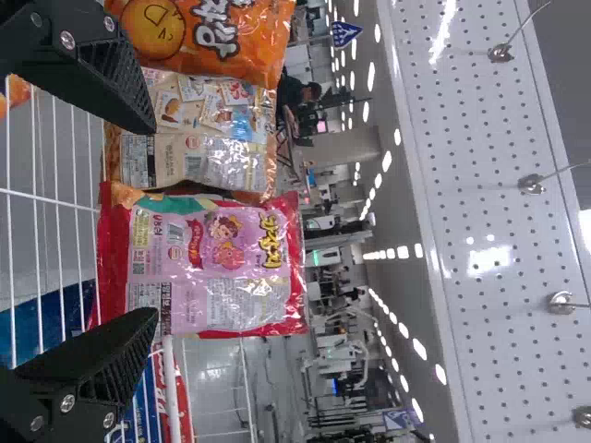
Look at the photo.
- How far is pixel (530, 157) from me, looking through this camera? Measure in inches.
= 17.7
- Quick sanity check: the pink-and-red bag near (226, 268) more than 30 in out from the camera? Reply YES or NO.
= NO
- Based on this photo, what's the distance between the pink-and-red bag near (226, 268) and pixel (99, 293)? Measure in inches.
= 5.0
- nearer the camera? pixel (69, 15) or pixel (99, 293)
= pixel (69, 15)
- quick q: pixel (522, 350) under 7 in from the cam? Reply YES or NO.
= NO
